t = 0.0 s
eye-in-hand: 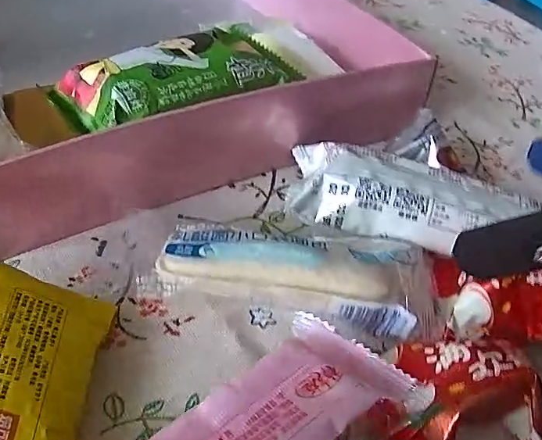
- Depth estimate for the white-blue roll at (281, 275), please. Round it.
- 0.19 metres.
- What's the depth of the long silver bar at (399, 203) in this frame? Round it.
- 0.23 metres.
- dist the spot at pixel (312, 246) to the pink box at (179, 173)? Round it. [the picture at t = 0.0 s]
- 0.07 metres.
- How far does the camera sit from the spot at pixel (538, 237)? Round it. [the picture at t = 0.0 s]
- 0.17 metres.
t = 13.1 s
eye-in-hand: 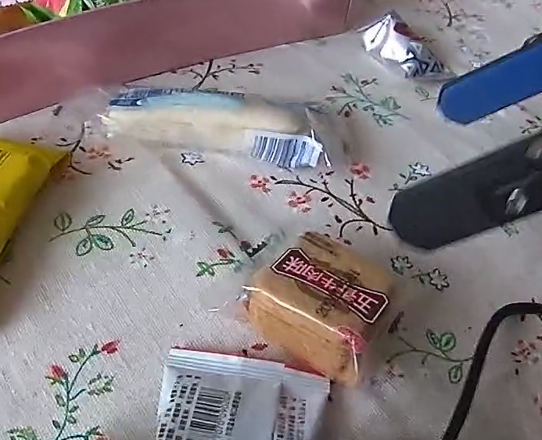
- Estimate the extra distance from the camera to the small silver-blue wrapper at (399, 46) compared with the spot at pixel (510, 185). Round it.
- 0.18 metres.
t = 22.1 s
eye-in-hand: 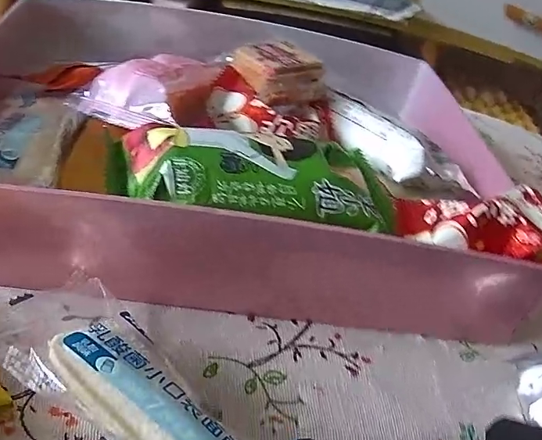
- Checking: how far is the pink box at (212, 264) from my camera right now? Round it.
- 0.19 metres.
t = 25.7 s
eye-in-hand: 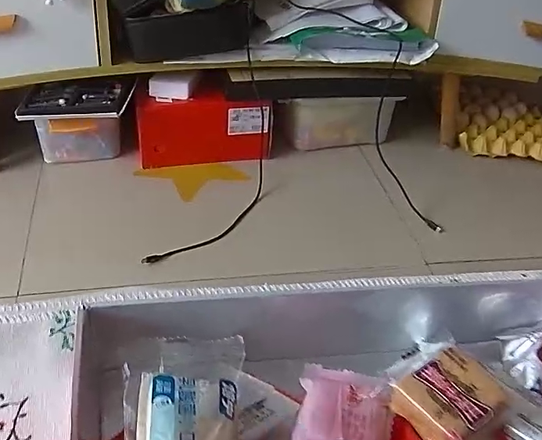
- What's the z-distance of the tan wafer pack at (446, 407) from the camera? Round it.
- 0.20 metres.
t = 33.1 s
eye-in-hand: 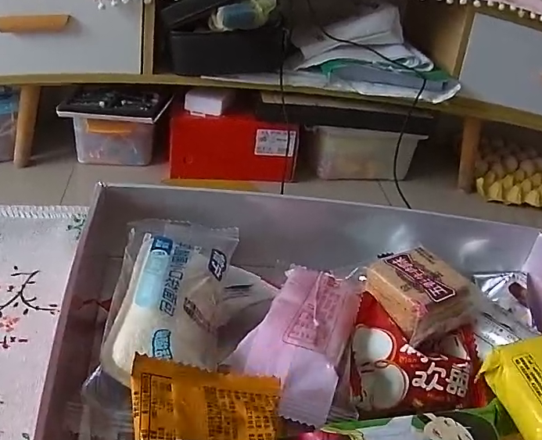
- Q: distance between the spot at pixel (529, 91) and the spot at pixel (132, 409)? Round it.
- 1.04 metres.
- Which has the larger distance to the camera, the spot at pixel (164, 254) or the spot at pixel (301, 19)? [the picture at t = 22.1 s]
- The spot at pixel (301, 19).
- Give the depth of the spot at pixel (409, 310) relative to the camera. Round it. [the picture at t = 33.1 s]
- 0.23 metres.
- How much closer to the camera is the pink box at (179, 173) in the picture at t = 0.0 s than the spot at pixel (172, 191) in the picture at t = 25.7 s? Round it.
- 0.70 metres.
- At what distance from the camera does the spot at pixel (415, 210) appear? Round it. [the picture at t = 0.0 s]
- 0.23 metres.
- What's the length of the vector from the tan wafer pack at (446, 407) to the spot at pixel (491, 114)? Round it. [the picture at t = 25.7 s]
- 1.10 metres.
